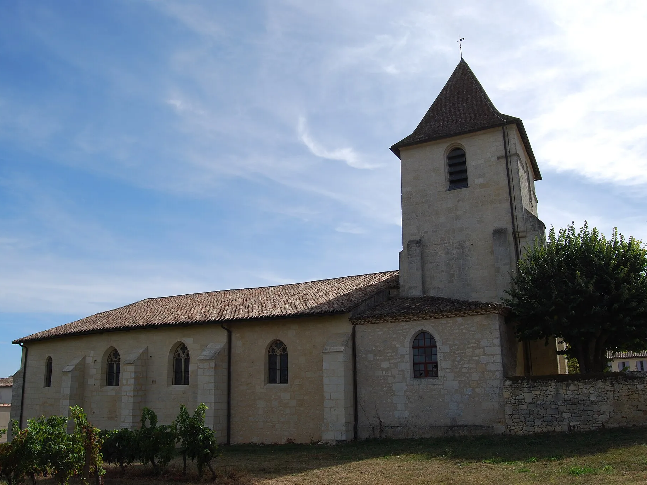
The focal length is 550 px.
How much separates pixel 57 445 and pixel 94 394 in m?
15.1

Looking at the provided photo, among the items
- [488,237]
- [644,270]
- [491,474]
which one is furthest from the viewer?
[488,237]

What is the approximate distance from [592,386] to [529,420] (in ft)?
7.04

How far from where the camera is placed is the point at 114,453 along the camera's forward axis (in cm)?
1500

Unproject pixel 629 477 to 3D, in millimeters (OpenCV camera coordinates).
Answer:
(6199, 4760, 11092)

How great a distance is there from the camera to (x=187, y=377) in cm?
2345

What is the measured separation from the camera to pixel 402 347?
19403mm

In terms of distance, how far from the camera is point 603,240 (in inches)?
735

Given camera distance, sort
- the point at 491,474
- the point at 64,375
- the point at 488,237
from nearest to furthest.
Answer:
the point at 491,474 → the point at 488,237 → the point at 64,375

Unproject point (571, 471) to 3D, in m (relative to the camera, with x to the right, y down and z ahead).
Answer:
(5.42, 5.00, 12.00)

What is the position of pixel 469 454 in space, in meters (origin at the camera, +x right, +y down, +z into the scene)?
(3.94, 5.71, 14.79)

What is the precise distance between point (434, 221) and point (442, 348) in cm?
596

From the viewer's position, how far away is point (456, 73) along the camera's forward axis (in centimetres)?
2612

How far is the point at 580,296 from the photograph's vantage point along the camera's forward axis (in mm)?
17286

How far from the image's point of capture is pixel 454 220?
2232 cm

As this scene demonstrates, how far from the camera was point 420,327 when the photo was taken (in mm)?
19285

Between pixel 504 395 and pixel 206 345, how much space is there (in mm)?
11970

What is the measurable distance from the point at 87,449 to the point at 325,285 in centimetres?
1514

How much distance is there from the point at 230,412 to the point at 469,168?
13.7 metres

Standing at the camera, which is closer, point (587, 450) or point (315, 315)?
point (587, 450)

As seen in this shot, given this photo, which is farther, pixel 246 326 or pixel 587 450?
pixel 246 326

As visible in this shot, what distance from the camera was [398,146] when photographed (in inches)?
951

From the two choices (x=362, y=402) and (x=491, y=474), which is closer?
(x=491, y=474)
